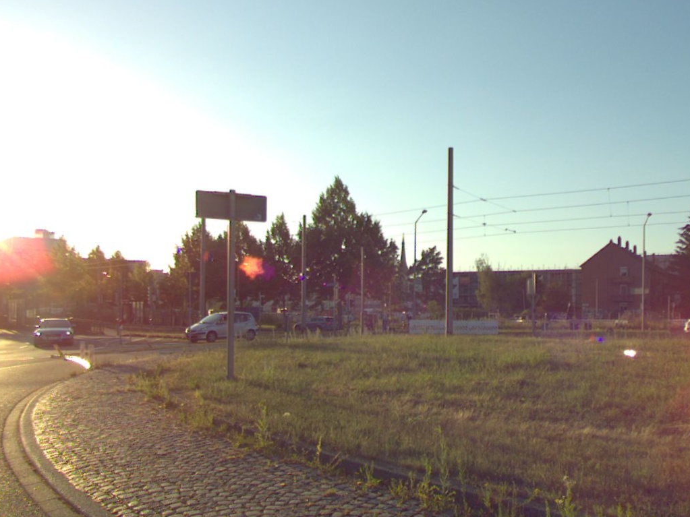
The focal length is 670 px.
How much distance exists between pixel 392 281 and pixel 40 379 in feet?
188

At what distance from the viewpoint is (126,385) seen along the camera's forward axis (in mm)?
12383

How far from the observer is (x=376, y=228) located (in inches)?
2688

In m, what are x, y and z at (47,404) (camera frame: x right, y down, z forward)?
(-4.49, 2.16, 10.39)

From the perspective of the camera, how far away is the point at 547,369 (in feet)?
38.4

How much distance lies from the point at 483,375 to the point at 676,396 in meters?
3.61

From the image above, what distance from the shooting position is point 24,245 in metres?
70.3

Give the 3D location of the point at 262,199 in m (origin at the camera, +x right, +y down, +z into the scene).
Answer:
(-1.42, -0.99, 11.89)

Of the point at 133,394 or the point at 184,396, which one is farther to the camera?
the point at 133,394

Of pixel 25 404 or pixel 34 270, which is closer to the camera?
pixel 25 404

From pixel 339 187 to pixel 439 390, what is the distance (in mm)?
61017

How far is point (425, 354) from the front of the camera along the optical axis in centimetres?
1583

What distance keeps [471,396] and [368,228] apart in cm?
6009

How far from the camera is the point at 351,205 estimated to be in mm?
69637

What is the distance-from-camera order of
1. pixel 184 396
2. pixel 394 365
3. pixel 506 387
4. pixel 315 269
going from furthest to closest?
pixel 315 269 → pixel 394 365 → pixel 184 396 → pixel 506 387

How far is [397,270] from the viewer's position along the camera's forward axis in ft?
223

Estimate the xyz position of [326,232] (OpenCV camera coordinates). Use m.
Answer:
(-1.67, -2.40, 66.37)

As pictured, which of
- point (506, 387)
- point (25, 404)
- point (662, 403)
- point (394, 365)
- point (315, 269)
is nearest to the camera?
point (662, 403)

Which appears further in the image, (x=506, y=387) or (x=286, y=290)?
(x=286, y=290)

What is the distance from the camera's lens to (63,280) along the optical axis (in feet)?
202

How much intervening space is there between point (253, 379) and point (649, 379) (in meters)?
6.44

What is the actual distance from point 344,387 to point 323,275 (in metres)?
56.9

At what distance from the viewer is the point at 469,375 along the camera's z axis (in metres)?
11.0
